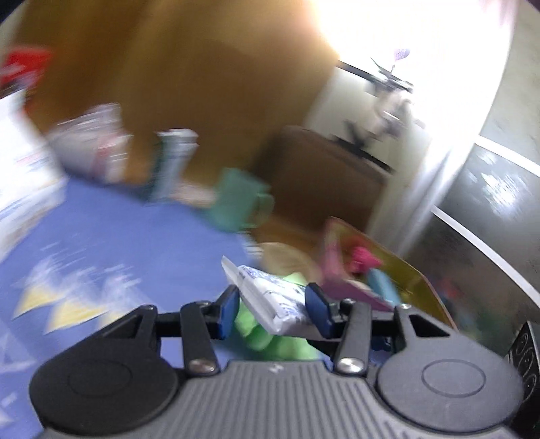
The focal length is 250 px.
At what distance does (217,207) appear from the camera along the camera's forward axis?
0.429 m

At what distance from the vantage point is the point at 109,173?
33.1 centimetres

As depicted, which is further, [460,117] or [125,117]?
[460,117]

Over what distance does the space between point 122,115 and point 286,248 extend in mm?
395

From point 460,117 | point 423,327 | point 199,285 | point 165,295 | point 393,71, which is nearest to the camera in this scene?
point 423,327

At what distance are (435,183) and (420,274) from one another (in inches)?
11.73

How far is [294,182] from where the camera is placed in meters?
0.525

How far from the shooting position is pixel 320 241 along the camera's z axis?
1.737ft

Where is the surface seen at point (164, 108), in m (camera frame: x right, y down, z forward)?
(-0.209, -0.229, 0.399)

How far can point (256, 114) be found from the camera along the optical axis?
45.8 cm

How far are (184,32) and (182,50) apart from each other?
0.038 metres

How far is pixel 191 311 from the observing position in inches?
3.60

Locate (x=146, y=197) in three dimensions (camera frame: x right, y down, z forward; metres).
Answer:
(-0.213, -0.054, 0.371)

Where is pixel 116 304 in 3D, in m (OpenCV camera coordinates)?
(-0.141, 0.066, 0.182)

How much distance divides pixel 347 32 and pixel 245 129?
32.2 cm

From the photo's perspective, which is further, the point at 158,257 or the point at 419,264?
the point at 419,264

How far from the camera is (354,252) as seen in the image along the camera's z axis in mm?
546

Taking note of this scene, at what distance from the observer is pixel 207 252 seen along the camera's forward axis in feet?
1.091

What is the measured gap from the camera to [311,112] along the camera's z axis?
48.7 centimetres

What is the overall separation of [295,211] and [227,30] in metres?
0.411

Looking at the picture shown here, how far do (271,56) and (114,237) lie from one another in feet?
1.363

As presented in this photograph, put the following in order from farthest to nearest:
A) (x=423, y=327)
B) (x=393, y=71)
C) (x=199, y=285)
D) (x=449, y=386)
(x=393, y=71)
(x=199, y=285)
(x=423, y=327)
(x=449, y=386)

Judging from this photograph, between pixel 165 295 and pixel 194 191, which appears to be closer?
pixel 165 295
